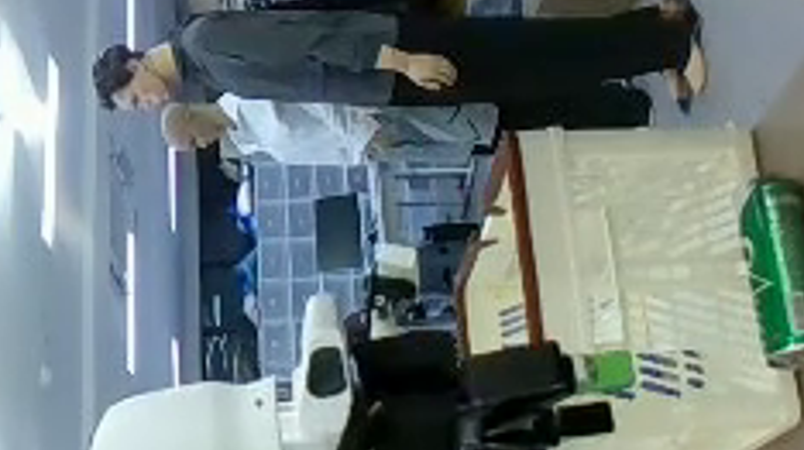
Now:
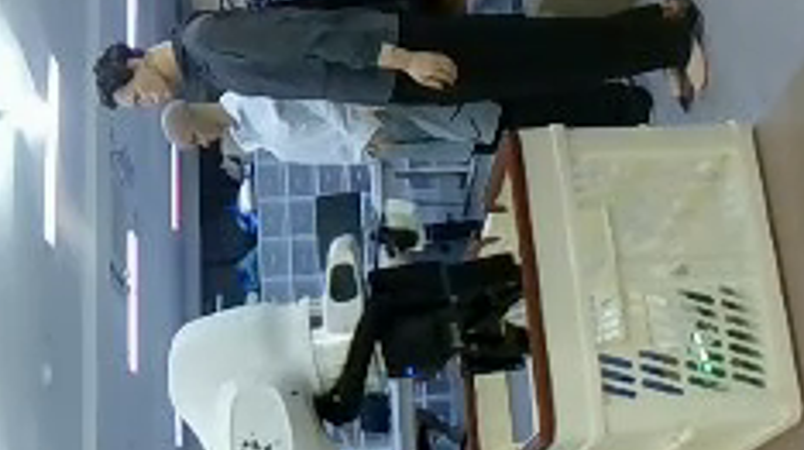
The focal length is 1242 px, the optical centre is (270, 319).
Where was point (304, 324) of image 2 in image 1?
moved
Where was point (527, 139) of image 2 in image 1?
[525, 142]
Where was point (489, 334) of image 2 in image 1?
moved
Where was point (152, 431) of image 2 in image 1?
hidden
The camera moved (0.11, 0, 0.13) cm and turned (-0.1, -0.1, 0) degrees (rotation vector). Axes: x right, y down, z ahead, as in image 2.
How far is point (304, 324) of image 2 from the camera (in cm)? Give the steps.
Match in image 1: it moved, so can't triangulate
Depth ≈ 100.7 cm
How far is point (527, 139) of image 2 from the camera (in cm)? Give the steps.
Match in image 1: (525, 142)
Lens distortion: small
With the camera's turn undone = (525, 142) rotated by (0.1, 0.1, 0) degrees = (527, 140)
Disparity in y = 140 - 139 = 1 px, too small to triangulate
Depth ≈ 93.7 cm
